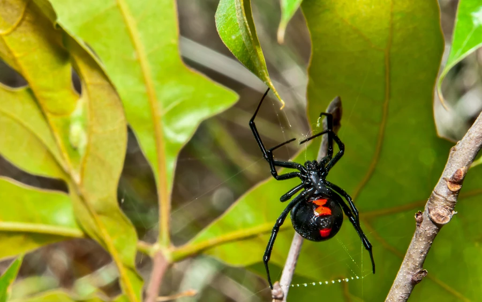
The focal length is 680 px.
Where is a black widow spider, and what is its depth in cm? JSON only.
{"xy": [314, 196], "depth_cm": 10.8}
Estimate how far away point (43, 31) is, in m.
0.090
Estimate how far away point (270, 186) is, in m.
0.106
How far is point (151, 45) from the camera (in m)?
0.098
